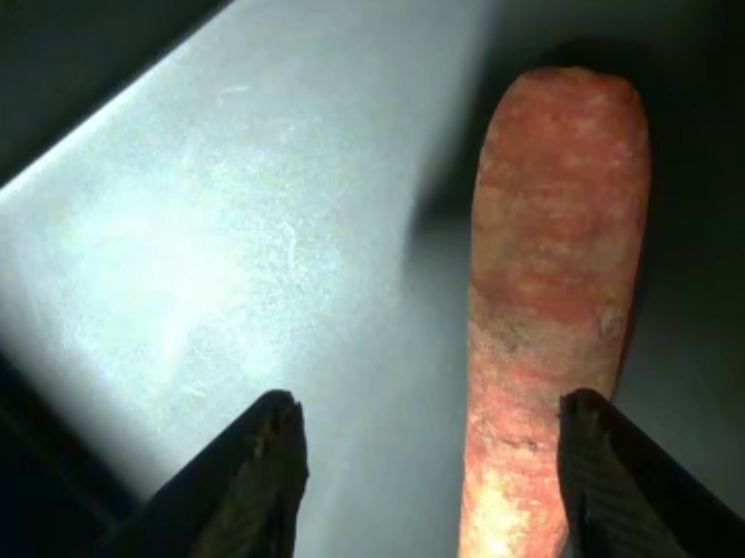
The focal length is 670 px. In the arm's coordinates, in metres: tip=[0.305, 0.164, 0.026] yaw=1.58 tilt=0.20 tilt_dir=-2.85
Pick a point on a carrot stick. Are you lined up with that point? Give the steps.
Carrot stick: at (554, 262)
Going straight down, the gripper lands at: (429, 313)
Error right in the image ≈ 0.019 m
Error up in the image ≈ 0.022 m
Image right, in the arm's axes = (cos(yaw), sin(yaw)) = (cos(1.58), sin(1.58)) = (-0.009, 1.000)
Image up, in the arm's axes = (-sin(yaw), cos(yaw)) = (-1.000, -0.009)
Move = error right × image right + error up × image up = 0.019 × (-0.009, 1.000) + 0.022 × (-1.000, -0.009) = (-0.022, 0.019) m
New position = tip + move = (0.305, 0.164) + (-0.022, 0.019) = (0.283, 0.183) m
Distance to move = √((-0.022)² + 0.019²) = 0.029 m
Lined up (within 0.02 m)? 0.029 ≥ 0.02, so no
